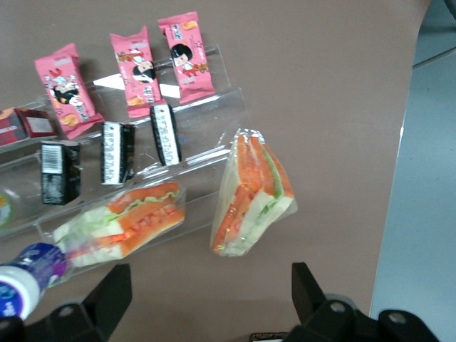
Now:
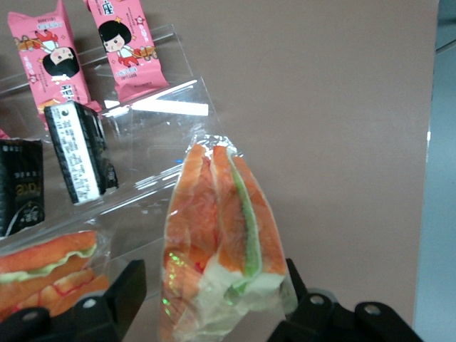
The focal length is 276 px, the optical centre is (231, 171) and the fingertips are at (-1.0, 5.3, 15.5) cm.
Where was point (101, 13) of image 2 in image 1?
[173, 38]
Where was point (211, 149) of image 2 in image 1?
[249, 138]
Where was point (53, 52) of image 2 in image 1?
[140, 64]
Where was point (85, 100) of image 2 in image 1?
[158, 98]
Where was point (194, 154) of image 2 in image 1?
[240, 141]
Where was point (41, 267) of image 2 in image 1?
[159, 197]
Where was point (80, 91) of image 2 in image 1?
[156, 92]
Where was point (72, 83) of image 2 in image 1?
[151, 85]
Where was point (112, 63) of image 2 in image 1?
[178, 73]
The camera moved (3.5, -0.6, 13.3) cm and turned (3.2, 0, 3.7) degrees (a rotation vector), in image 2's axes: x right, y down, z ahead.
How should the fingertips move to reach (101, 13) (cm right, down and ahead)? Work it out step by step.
In image 1: (173, 38)
Lens distortion: small
Corrected for the turn = (173, 38) rotated by (-3.2, 0, -3.7) degrees = (167, 60)
Shift in x = 167 - 101 = 66 px
Pixels from centre = 167 - 231 = -64 px
Depth = (focal length * move right - pixels from centre * move ahead) / shift = (276 * 3.5 - (-64) * 13.3) / 66 = (966 - (-851.2)) / 66 = 1817.2 / 66 = 27.5 cm
Right of the camera: about -13.2 cm
Down from the camera: about -15.9 cm
From the fingertips = (right, down, depth) - fingertips = (-13.2, -15.9, 27.5) - (-1.0, 5.3, 15.5) = (-12.2, -21.2, 12.0) cm
Is that point where the fingertips would close? no
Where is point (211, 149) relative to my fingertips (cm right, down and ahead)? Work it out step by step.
In image 1: (249, 138)
Lens distortion: small
Corrected for the turn = (249, 138) rotated by (-3.2, 0, -3.7) degrees = (247, 152)
Shift in x = 247 - 211 = 36 px
Pixels from centre = 247 - 231 = 16 px
Depth = (focal length * move right - pixels from centre * move ahead) / shift = (276 * 3.5 - 16 * 13.3) / 36 = (966 - 212.8) / 36 = 753.2 / 36 = 20.9 cm
Right of the camera = (x - centre x) * depth / focal length = (211 - 231) * 20.9 / 276 = -1.5 cm
Down from the camera = (y - centre y) * depth / focal length = (149 - 171) * 20.9 / 276 = -1.7 cm
From the fingertips = (right, down, depth) - fingertips = (-1.5, -1.7, 20.9) - (-1.0, 5.3, 15.5) = (-0.5, -7.0, 5.4) cm
Is that point where the fingertips would close? no
